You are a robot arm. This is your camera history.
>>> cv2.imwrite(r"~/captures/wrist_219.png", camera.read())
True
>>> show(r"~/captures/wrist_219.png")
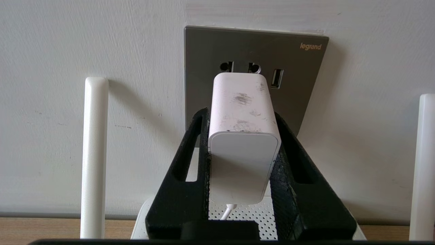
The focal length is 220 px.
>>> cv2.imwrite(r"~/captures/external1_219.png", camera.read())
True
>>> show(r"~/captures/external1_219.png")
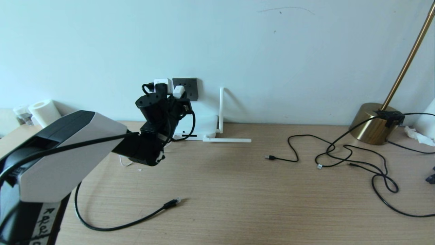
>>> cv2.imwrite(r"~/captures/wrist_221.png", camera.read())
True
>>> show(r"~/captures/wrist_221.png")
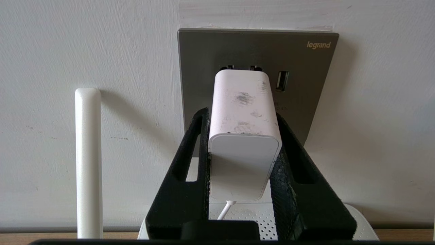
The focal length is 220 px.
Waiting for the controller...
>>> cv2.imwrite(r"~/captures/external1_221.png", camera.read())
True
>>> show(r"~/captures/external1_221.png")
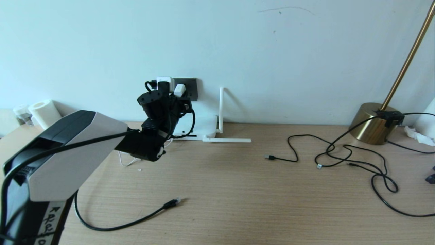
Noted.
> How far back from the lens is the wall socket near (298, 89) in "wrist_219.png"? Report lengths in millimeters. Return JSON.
{"estimate_mm": 150}
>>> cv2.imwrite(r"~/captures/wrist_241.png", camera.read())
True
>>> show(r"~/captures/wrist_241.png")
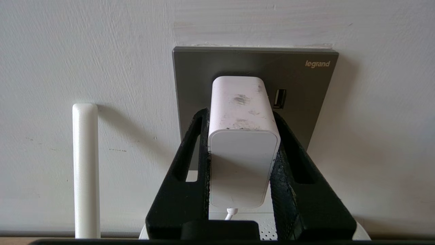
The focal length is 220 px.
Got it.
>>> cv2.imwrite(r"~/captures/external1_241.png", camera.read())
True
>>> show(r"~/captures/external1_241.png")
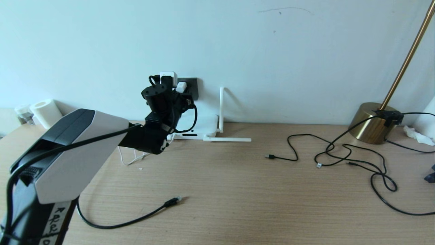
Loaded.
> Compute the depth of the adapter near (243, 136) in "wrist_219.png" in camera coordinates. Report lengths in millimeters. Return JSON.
{"estimate_mm": 93}
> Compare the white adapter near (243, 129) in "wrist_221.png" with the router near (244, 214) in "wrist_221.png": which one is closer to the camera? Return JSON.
{"estimate": "white adapter"}
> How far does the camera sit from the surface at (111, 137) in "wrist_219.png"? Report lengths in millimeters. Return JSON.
{"estimate_mm": 181}
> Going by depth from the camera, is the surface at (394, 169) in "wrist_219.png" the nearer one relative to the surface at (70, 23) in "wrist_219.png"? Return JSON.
{"estimate": false}
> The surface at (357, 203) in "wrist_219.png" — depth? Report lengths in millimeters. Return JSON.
{"estimate_mm": 232}
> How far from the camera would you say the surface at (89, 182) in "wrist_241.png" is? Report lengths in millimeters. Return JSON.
{"estimate_mm": 140}
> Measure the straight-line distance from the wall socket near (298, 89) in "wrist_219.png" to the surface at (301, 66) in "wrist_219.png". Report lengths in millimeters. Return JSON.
{"estimate_mm": 16}
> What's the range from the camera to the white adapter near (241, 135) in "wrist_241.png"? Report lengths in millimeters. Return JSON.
{"estimate_mm": 92}
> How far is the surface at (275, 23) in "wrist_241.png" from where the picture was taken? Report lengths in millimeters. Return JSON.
{"estimate_mm": 114}
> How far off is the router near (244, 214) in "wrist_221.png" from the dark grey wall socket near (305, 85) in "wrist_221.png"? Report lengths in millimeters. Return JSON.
{"estimate_mm": 136}
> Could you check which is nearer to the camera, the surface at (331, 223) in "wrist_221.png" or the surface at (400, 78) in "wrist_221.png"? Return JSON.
{"estimate": "surface at (331, 223) in \"wrist_221.png\""}
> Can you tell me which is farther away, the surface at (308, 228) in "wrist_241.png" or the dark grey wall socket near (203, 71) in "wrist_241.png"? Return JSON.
{"estimate": "dark grey wall socket near (203, 71) in \"wrist_241.png\""}
